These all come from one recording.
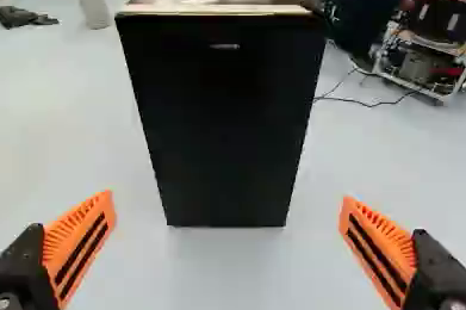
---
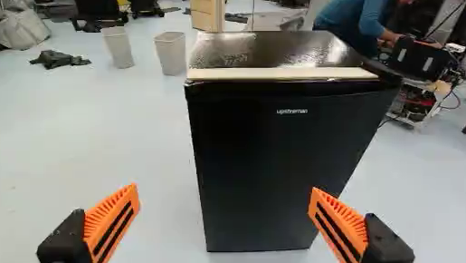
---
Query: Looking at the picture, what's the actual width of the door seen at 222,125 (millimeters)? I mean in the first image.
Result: 431 millimetres.
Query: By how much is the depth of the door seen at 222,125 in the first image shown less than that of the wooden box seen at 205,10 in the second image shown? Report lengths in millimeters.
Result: 2566 millimetres.
